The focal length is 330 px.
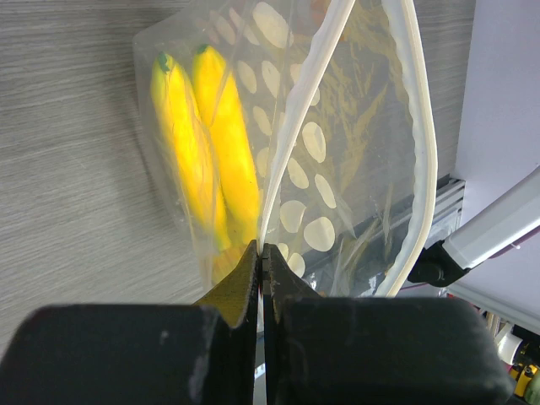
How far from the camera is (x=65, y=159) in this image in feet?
0.899

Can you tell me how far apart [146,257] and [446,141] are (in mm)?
619

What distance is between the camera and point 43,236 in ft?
0.916

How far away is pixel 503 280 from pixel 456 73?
0.484 m

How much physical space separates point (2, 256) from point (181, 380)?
317 millimetres

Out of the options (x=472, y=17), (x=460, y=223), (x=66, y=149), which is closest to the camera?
(x=66, y=149)

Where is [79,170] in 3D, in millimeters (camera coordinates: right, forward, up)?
(-164, 282, 30)

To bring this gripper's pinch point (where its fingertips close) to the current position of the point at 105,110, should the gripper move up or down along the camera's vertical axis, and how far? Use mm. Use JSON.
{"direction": "up", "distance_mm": 99}

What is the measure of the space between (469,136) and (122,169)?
72.1 cm

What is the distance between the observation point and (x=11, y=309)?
279 millimetres

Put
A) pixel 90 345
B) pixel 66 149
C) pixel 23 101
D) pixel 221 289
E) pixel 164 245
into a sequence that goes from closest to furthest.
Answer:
pixel 90 345 < pixel 221 289 < pixel 23 101 < pixel 66 149 < pixel 164 245

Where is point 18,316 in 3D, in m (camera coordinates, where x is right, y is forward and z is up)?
(-0.219, 0.284, -0.097)

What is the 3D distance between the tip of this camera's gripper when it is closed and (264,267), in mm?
38

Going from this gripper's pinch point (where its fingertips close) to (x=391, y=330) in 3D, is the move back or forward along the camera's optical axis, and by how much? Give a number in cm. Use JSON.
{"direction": "back", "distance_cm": 11.7}

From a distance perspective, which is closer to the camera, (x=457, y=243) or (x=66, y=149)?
(x=66, y=149)

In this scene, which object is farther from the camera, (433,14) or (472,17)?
(472,17)

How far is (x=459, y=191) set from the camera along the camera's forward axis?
2.520 feet

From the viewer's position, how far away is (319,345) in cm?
3.2

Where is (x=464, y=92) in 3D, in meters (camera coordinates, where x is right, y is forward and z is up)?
(0.412, 0.697, 0.238)

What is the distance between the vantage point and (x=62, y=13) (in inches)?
9.75

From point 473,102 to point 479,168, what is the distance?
147mm

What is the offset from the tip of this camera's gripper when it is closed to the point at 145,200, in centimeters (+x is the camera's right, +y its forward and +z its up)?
(-12.0, 17.6, 2.2)

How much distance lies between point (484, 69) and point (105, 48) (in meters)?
0.700

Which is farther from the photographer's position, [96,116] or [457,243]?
[457,243]

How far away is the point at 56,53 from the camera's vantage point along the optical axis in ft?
0.826

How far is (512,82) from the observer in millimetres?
633

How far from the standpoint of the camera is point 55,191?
0.905 feet
